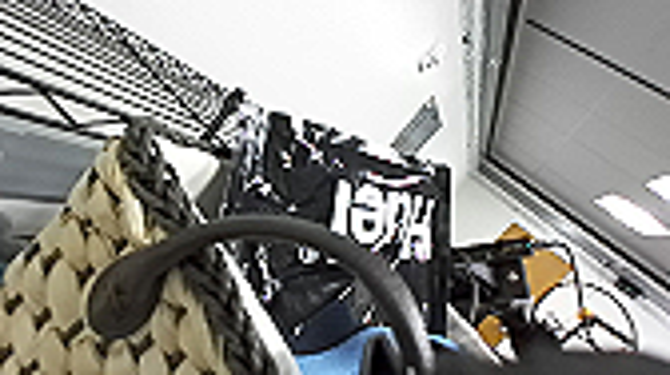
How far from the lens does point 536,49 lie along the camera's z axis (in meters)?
1.849

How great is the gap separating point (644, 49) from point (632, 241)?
2.063 m

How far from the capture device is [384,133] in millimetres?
1645

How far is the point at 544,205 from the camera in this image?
10.910 ft

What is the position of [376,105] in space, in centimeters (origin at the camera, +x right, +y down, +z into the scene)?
(18.3, -36.1, 140.7)

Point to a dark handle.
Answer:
[297,233]

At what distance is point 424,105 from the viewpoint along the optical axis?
5.655 ft

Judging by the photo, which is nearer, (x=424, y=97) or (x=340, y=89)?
(x=340, y=89)

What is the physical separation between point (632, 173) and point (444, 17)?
5.539 feet

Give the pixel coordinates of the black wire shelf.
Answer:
[109, 61]

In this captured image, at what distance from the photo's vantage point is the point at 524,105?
92.84 inches

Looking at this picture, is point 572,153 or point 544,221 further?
point 544,221

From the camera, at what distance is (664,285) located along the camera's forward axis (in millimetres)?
2915

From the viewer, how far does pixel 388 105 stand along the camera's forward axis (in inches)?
58.17

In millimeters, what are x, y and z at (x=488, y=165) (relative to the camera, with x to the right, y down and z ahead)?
(1599, -323, 3606)

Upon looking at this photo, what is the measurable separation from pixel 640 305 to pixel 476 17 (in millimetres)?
3166

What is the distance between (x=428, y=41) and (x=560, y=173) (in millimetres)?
2050

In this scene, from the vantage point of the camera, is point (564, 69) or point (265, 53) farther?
point (564, 69)

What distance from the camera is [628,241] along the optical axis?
288.8cm
